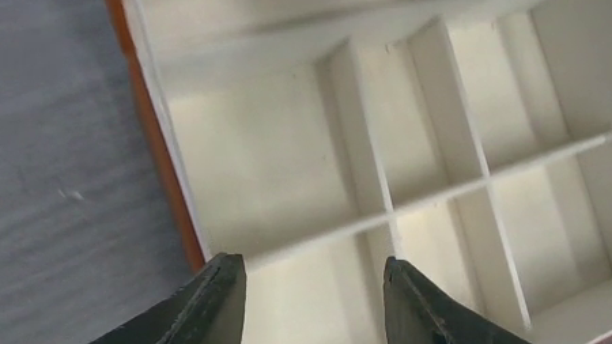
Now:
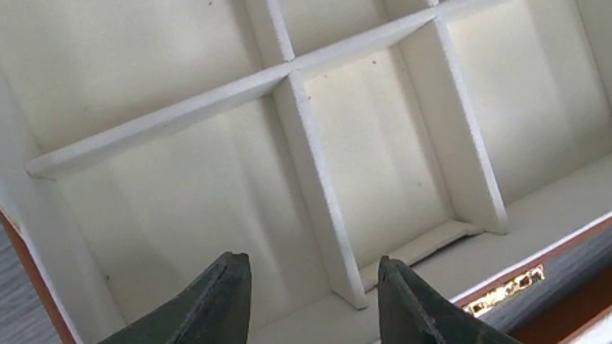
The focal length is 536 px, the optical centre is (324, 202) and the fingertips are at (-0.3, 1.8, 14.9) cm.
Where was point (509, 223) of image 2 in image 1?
[532, 331]
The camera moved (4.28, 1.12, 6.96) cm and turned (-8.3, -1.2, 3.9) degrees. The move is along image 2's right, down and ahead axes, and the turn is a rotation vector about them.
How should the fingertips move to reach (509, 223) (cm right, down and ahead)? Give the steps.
Match in image 1: (532, 331)
Lens distortion: small
Corrected for the turn = (532, 331) rotated by (8.3, 1.2, -3.9) degrees = (546, 237)
Disparity in x = 546 - 509 = 37 px
Pixels from centre = 546 - 324 = 222 px
Depth = (focal length * move right - pixels from centre * move ahead) / disparity = (536 * 4.28 - 222 * 6.96) / 37 = (2294.08 - 1545.12) / 37 = 748.96 / 37 = 20.2 cm
Right of the camera = (x - centre x) * depth / focal length = (509 - 324) * 20.2 / 536 = 7.0 cm
Down from the camera = (y - centre y) * depth / focal length = (223 - 202) * 20.2 / 536 = 0.8 cm
Offset = (right, down, depth) - fingertips = (7.0, 0.8, 20.2) - (-0.3, 1.8, 14.9) = (7.3, -1.0, 5.3) cm
Between the fingers? no
